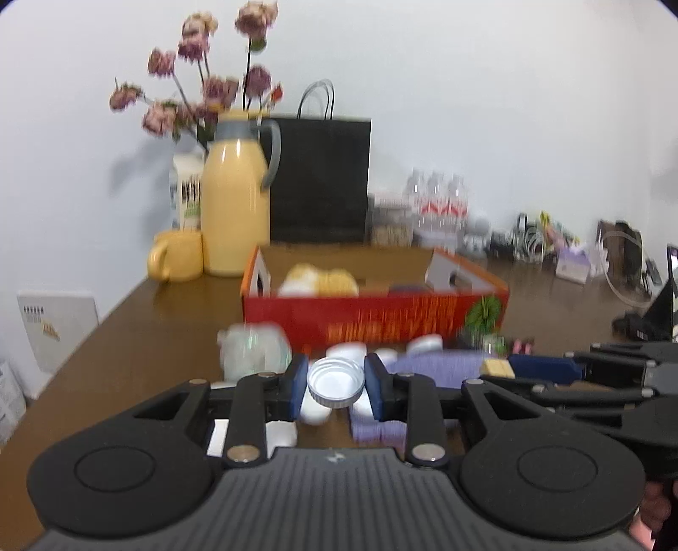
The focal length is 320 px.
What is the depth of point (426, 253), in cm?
57.1
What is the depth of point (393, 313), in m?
0.340
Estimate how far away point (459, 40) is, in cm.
69.1
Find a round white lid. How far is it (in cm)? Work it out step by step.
Location: (335, 382)
Edges: (336, 358), (336, 409)
Apparent size = 409 - 358 = 51 px
Physical size ≈ 2.2 cm
Distance from the camera = focal length · physical size / apparent size = 320 · 2.2 / 51 = 13.8 cm
